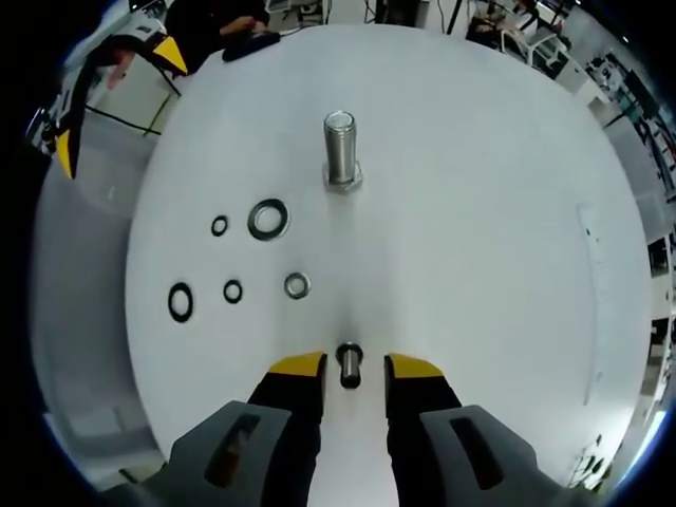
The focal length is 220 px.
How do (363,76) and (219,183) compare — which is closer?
(219,183)

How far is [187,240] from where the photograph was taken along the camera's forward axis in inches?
6.66

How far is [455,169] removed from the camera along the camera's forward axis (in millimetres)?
181

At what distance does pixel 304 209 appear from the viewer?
17.3cm

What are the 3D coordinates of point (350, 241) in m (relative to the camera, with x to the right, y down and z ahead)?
(0.003, -0.012, 0.167)

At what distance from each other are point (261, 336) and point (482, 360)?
17.8 cm

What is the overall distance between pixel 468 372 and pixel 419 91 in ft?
0.989

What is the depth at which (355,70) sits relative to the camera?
0.215m

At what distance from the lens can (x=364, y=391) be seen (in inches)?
5.69

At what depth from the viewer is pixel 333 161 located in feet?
0.474

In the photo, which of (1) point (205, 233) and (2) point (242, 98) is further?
(2) point (242, 98)

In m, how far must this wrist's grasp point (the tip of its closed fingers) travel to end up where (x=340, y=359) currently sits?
0.027

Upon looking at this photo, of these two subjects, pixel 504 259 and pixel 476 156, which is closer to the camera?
pixel 504 259

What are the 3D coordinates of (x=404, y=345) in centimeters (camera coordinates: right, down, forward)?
(4.2, 6.4, 15.1)

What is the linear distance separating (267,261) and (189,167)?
0.498 ft

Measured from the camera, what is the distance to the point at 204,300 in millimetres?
158

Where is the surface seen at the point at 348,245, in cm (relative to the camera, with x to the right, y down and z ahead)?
(0.2, -0.9, 16.7)

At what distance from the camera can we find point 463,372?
0.477 feet

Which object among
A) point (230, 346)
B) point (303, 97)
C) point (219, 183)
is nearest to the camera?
point (230, 346)

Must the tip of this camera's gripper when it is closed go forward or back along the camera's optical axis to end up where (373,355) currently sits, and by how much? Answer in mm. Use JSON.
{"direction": "forward", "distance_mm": 25}

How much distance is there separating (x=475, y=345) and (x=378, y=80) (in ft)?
0.989

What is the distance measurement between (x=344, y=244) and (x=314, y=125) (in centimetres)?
12.7

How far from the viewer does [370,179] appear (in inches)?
7.01

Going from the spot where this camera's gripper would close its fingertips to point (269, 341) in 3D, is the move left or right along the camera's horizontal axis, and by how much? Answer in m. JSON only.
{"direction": "left", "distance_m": 0.061}

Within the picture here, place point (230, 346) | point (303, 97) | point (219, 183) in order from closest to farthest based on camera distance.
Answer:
point (230, 346) → point (219, 183) → point (303, 97)

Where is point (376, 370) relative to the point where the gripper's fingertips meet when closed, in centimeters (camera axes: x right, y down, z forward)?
(1.8, 2.0, 2.2)

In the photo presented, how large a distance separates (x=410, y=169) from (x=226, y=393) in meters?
0.249
